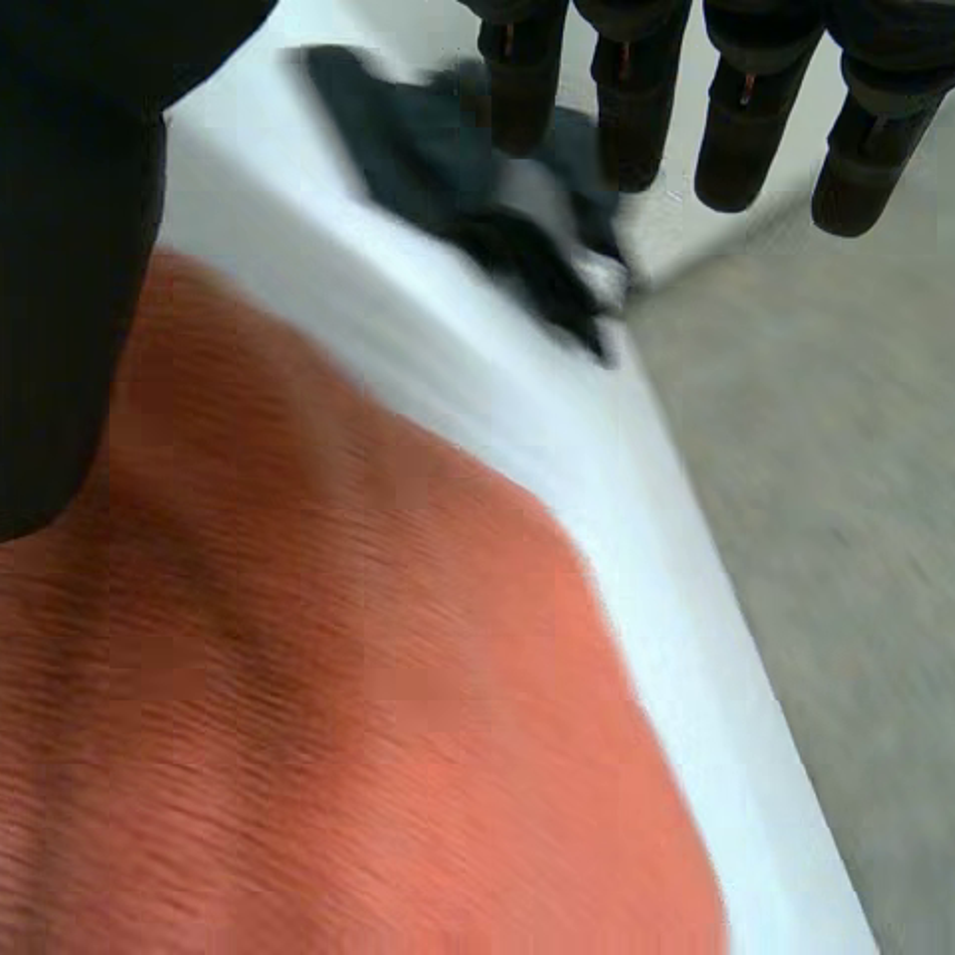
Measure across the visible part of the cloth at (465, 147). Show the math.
Physical span ≈ 24.8 cm
Opposite edges: (323, 46), (626, 262)
Span in the image = sqrt((626 - 323)^2 + (262 - 46)^2) = 372 px
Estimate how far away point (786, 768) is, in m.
0.568
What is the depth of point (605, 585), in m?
0.433
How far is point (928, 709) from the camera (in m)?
0.579
